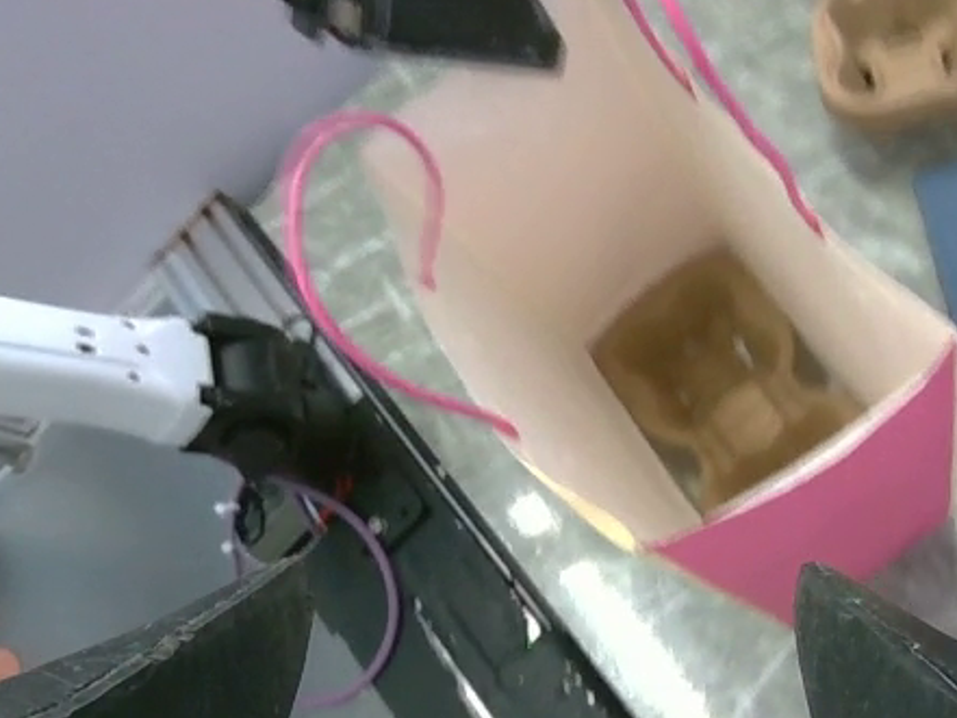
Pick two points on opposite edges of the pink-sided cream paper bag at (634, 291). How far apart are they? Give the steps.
Real span ≈ 30.8 cm
Edges: (432, 90), (897, 552)
Span in the image = √((897 - 432)² + (552 - 90)²) = 655 px
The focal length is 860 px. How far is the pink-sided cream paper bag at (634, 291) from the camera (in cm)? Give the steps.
Distance from the camera = focal length × real span / span in the image = 860 × 30.8 / 655 = 40.4 cm
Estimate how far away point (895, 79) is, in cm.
52.4
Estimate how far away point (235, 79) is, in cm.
70.4
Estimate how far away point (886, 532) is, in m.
0.40
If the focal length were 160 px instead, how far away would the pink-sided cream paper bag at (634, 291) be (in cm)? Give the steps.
Distance from the camera = focal length × real span / span in the image = 160 × 30.8 / 655 = 7.5 cm
